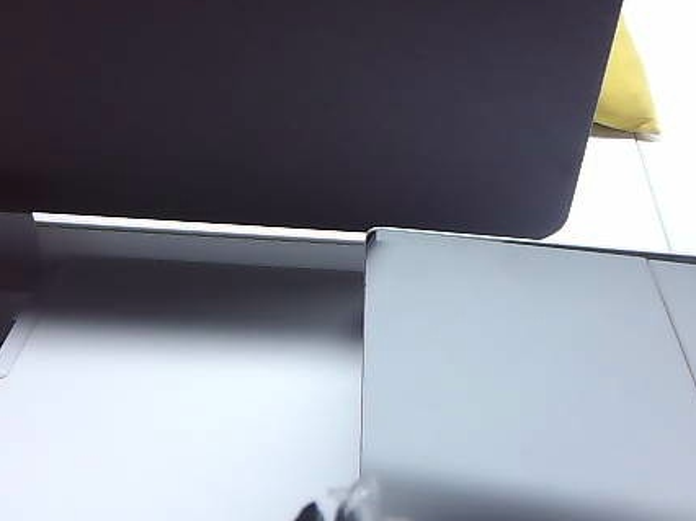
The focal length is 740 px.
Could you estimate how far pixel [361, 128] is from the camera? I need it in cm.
53.1 cm.
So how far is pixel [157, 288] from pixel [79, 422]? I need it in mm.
128 mm.
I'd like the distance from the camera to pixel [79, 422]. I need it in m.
0.526 m.
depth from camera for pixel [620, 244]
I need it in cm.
63.9 cm.
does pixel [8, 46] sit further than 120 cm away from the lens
No.
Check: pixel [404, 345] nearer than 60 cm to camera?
Yes.
